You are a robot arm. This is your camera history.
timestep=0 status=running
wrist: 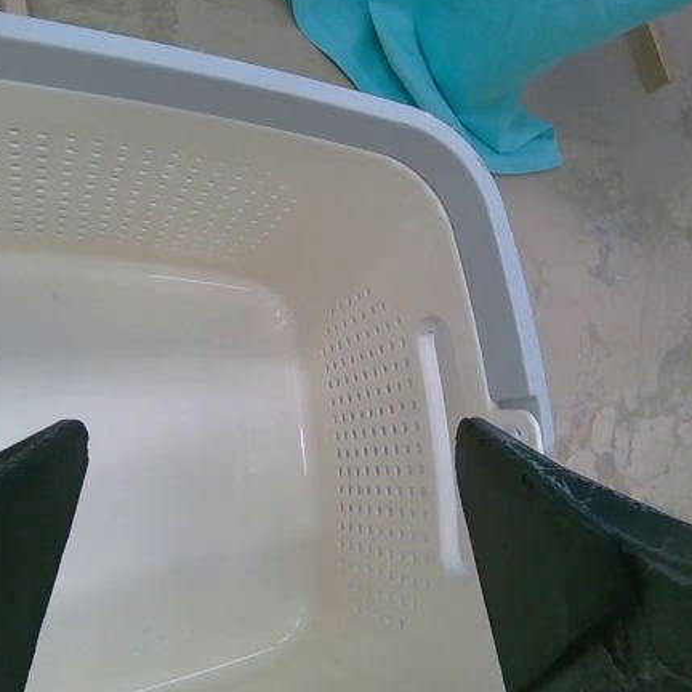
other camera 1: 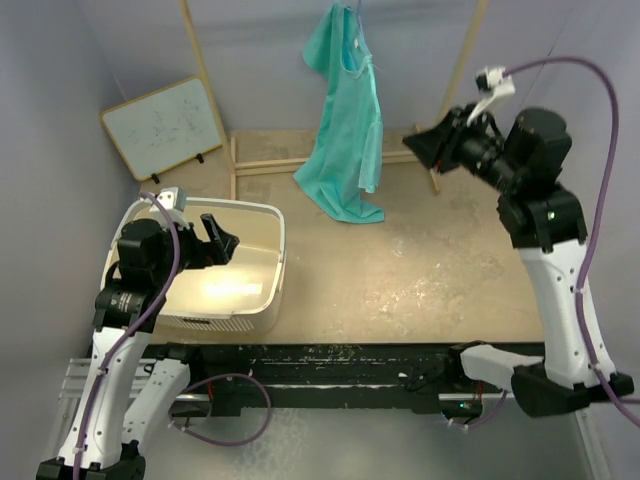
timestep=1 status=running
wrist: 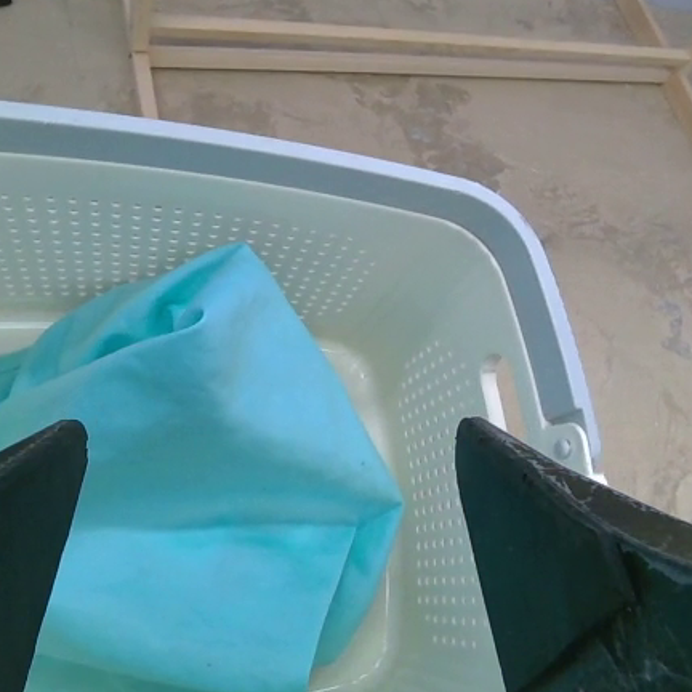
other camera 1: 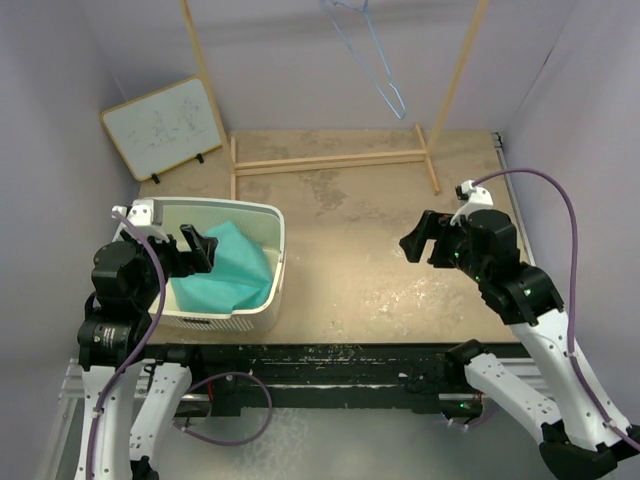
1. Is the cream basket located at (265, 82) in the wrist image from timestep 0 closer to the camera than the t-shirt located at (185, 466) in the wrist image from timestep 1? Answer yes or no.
yes
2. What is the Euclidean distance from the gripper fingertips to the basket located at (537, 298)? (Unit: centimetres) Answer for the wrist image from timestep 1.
19.2cm
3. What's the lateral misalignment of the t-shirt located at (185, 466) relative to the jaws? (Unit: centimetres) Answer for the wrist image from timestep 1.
left: 4.8cm
